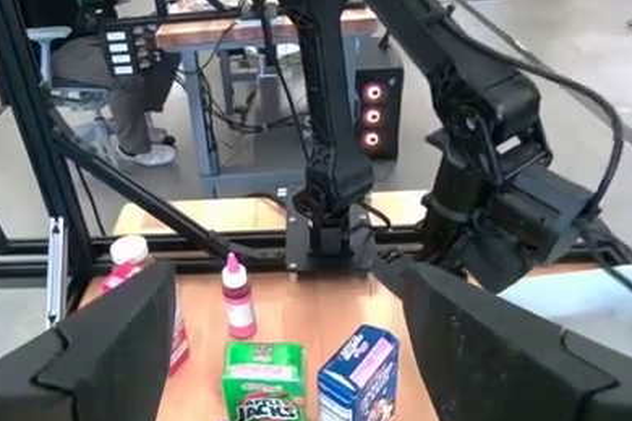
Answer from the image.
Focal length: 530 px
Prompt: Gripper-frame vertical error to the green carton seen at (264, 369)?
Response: 24.7 cm down

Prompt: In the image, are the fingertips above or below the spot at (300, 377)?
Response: above

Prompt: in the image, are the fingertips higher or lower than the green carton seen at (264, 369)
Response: higher

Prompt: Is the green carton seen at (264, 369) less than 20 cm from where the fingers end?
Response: no

